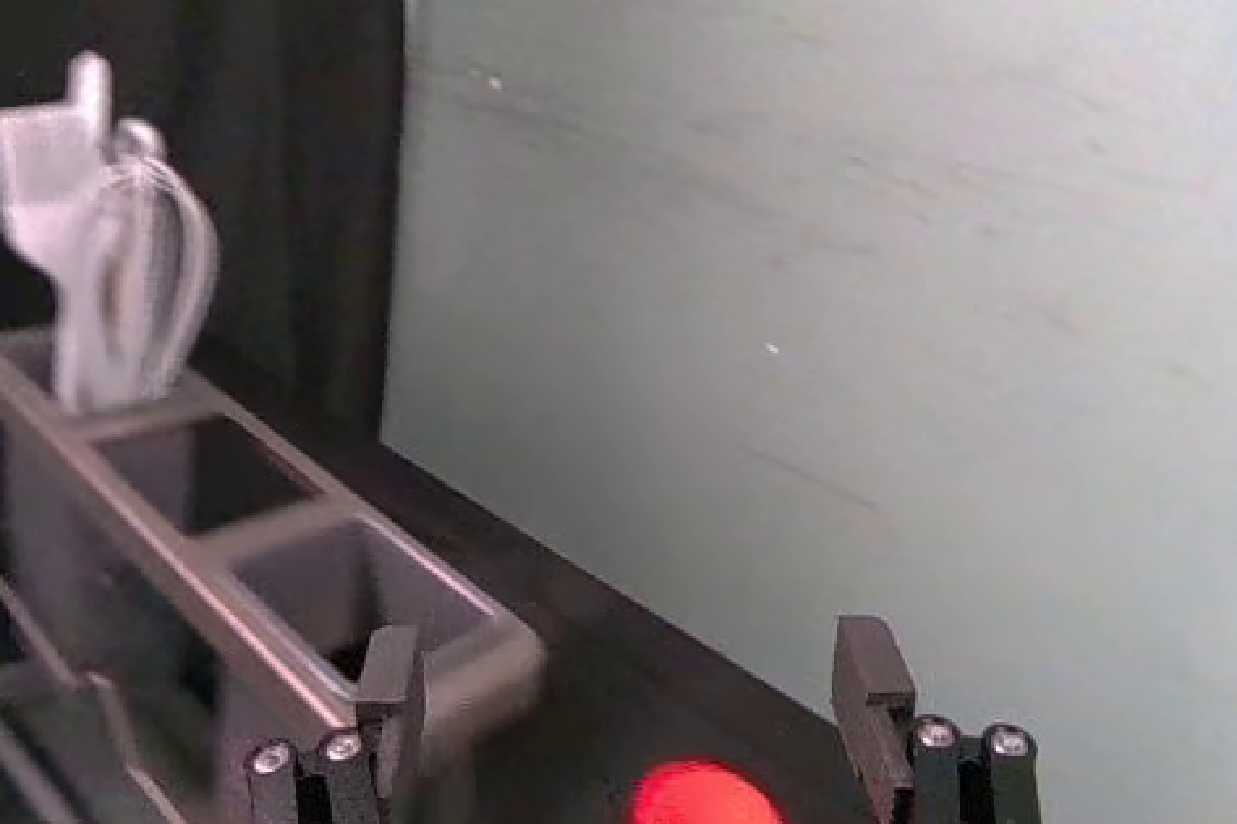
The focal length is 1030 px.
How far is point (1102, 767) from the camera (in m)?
0.700
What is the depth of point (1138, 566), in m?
0.660
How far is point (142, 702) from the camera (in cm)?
41.5
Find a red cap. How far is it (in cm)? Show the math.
Position in the image: (696, 817)
Opposite edges: (631, 811), (782, 821)
Span in pixels = √((782 - 631)² + (821 - 811)²) = 151 px
Actual span ≈ 3.1 cm
Depth = focal length × actual span / span in pixels = 1030 × 3.1 / 151 = 21.1 cm
